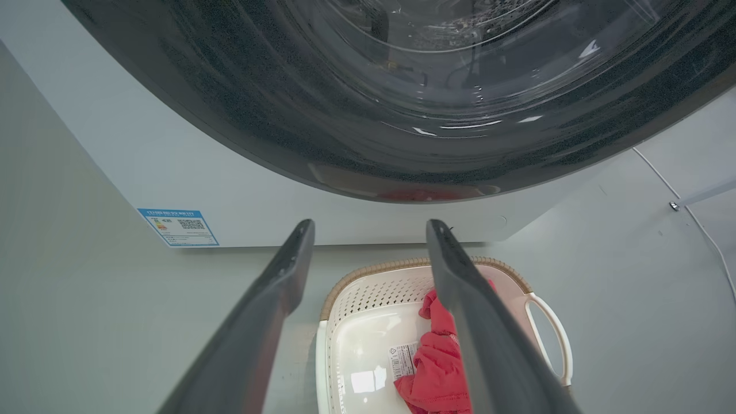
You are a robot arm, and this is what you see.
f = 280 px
| the basket at <368, 334> depth | 43.0 centimeters |
| the point at <137, 41> camera distance | 15.5 centimeters |
| the point at <137, 41> → the basket at <368, 334> length | 41.7 centimeters |
| the point at <660, 218> distance from lens | 100.0 centimeters |
| deeper object, the point at <650, 342> vs the point at <598, 127> | the point at <650, 342> |
| the point at <463, 84> z-depth | 24.5 centimeters |
| closer to camera (the point at <387, 217> vs the point at <71, 52>) | the point at <71, 52> |
